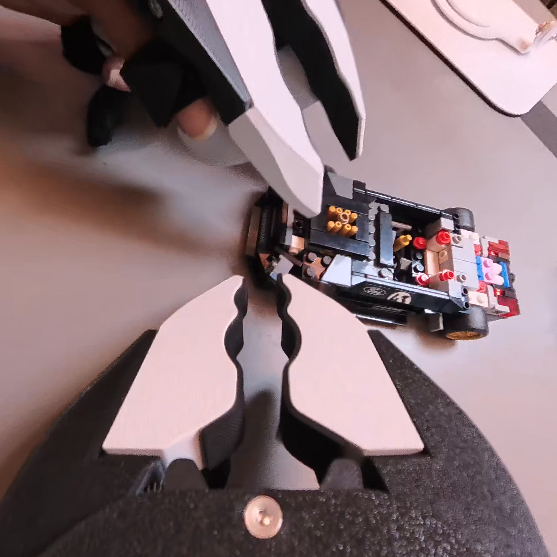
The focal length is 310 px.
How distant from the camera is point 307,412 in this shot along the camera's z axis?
0.069m

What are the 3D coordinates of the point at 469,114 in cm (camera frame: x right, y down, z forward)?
(16.0, -13.7, 28.3)

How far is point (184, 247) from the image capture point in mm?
165

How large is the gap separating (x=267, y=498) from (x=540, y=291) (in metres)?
0.262

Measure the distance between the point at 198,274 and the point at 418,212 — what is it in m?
0.129

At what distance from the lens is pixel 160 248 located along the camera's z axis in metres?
0.161

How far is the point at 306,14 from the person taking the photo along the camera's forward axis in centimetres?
13.5

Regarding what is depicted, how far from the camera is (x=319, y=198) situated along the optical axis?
5.58 inches

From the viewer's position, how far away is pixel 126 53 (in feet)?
0.397

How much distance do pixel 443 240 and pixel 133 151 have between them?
0.596ft

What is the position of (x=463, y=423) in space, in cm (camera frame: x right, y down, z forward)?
(4.0, 3.2, 6.8)

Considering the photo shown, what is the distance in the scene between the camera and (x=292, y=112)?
0.123 meters

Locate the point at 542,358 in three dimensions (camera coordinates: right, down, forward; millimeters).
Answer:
(170, 53, 208)

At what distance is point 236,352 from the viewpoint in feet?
0.336

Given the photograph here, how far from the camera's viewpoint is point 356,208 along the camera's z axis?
0.547 feet

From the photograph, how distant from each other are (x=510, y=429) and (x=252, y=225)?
18.9cm
